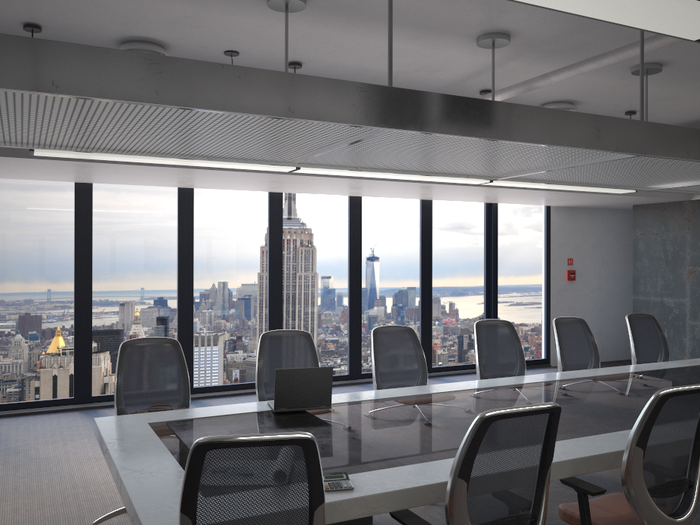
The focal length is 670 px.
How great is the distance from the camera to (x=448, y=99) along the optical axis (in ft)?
10.3

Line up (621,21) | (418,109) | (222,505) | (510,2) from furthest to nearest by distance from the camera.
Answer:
(510,2) > (418,109) > (222,505) > (621,21)

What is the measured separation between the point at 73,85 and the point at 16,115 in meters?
0.59

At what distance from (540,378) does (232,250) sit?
4419mm

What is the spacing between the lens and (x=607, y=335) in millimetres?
11141

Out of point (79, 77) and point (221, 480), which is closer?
point (221, 480)

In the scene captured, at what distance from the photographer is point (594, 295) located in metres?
11.0

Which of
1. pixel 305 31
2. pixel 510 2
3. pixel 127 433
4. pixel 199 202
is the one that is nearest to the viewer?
pixel 127 433

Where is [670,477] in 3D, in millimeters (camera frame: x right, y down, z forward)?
(1499, 1004, 3118)

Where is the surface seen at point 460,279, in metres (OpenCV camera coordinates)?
(1.64, 0.26, 9.94)

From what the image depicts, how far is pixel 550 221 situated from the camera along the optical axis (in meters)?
10.6

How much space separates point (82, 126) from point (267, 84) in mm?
961

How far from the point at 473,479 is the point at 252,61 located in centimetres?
411

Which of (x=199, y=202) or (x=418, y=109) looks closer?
(x=418, y=109)

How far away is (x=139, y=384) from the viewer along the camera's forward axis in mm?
4435

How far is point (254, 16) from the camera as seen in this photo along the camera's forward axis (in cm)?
454

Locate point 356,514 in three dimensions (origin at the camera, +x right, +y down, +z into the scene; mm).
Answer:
(25, 1012, 2695)

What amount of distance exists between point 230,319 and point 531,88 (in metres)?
4.69

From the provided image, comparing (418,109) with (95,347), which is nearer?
(418,109)

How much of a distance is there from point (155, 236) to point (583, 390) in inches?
206

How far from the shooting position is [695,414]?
3.11 metres

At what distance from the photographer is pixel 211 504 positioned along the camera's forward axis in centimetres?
223

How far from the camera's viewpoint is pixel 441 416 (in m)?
4.08
